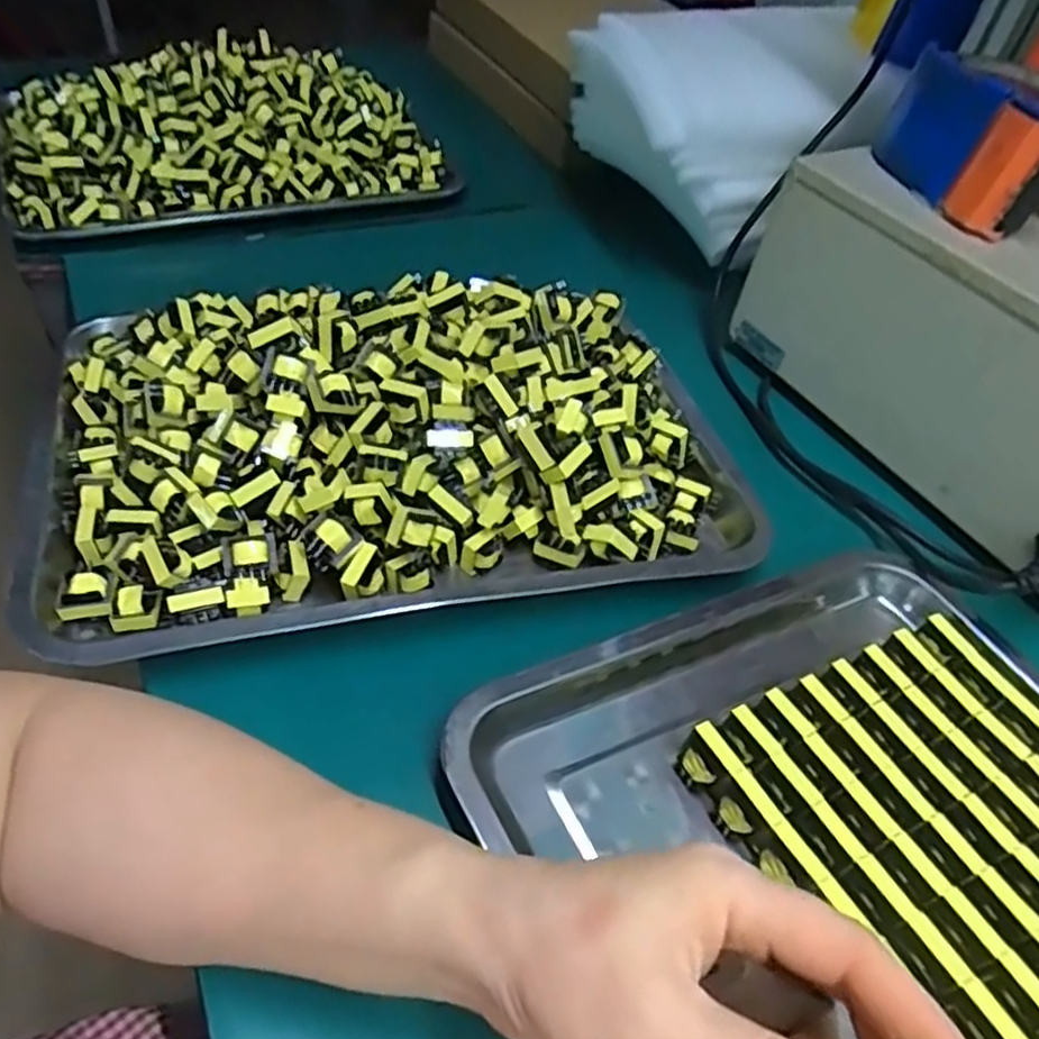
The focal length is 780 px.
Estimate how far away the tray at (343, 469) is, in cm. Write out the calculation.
Edges: (9, 590), (748, 484)
True span ≈ 41.8 cm
Apparent span = √((748 - 9)² + (590 - 484)²) = 747 px
Distance = focal length × true span / apparent span = 780 × 41.8 / 747 = 43.6 cm
